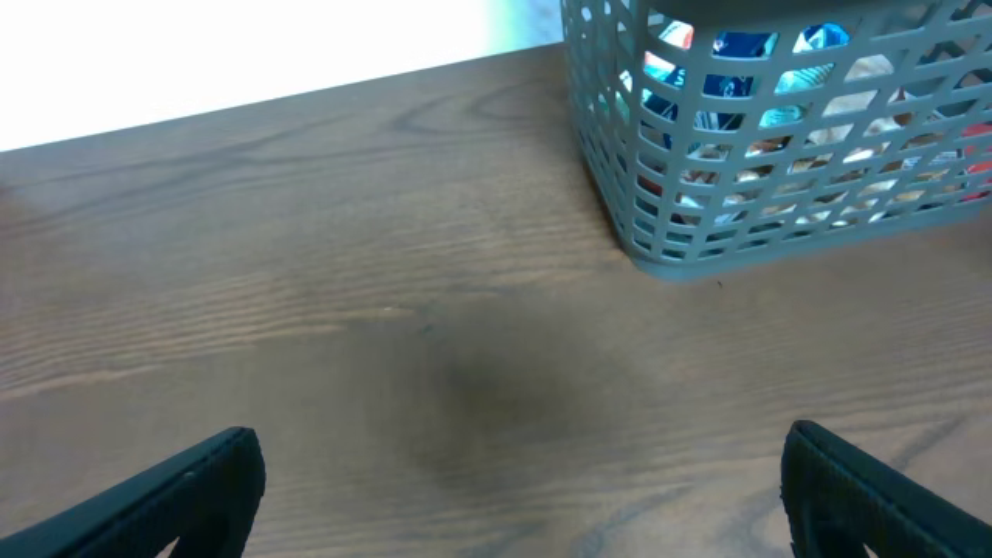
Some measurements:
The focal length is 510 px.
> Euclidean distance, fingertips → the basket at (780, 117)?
Around 26.1 cm, I'd say.
